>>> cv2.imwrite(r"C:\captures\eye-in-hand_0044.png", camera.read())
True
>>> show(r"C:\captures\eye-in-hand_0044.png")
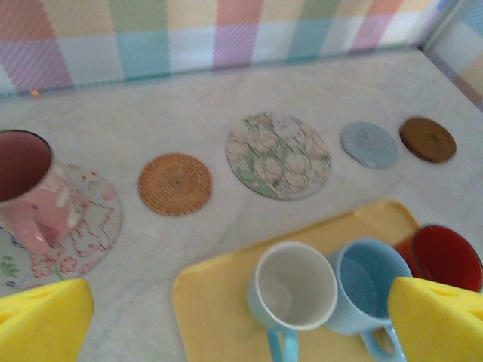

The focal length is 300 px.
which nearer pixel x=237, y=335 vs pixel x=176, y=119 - Pixel x=237, y=335
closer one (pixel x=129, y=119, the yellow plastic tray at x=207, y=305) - The yellow plastic tray at x=207, y=305
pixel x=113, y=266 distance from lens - 36.7 cm
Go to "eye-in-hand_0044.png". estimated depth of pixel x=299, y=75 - 62.5 cm
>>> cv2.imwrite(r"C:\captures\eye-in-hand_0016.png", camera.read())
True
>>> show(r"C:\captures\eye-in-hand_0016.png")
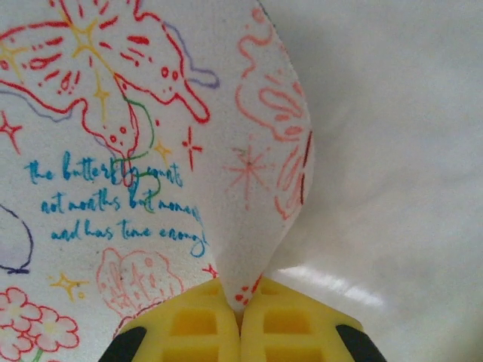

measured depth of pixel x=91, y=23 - 7.1 cm
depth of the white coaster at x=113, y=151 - 8.3 cm
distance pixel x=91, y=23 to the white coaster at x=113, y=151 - 3.2 cm
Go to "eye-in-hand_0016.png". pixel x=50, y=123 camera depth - 8.0 cm
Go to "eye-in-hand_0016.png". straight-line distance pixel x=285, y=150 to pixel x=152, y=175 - 3.9 cm
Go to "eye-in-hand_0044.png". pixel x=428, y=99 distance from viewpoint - 65.2 cm
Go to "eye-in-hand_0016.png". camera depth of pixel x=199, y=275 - 9.7 cm
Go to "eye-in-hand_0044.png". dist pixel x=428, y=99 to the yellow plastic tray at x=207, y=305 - 64.2 cm
